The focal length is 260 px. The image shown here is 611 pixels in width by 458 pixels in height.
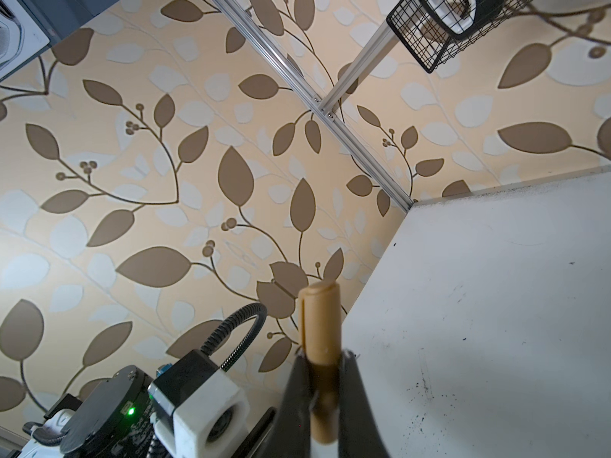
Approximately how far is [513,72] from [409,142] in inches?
11.24

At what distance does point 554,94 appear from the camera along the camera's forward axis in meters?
0.395

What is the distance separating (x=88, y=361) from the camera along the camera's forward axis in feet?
2.045

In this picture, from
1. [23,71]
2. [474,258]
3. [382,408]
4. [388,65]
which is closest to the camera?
[382,408]

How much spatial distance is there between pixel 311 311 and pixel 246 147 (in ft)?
2.391

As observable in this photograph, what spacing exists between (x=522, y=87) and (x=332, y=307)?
0.561m

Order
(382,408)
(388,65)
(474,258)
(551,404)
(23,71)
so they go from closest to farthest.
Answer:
(551,404), (382,408), (474,258), (388,65), (23,71)

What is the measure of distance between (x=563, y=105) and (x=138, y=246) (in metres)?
0.912

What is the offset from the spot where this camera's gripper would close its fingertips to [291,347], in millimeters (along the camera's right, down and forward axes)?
(-41, 279, 672)

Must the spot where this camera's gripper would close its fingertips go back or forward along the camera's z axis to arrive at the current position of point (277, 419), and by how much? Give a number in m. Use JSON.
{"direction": "back", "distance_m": 0.030}

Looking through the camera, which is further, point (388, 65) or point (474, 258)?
point (388, 65)

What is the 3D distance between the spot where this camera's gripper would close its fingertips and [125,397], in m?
0.187

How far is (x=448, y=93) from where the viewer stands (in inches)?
20.22

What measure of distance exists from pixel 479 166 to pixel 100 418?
29.20 inches

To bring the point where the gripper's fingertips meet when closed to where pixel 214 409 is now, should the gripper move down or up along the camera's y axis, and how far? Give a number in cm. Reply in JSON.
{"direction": "down", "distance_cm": 4.0}

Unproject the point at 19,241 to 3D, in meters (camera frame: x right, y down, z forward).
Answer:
(-0.606, 0.023, 0.593)

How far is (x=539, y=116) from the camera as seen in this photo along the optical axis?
0.434m

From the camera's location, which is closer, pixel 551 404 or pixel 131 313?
pixel 551 404

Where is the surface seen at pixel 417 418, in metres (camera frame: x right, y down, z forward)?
(0.180, 0.283, 0.403)

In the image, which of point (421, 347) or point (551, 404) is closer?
point (551, 404)

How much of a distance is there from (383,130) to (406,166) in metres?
0.130

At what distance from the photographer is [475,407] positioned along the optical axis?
347 millimetres

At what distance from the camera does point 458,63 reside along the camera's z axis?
0.458 meters

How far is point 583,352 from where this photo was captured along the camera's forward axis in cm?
28.8

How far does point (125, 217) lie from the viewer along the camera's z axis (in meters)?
0.653

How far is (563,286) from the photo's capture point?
0.346m

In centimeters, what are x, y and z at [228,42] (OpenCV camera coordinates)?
(-22.0, -50.6, 74.5)
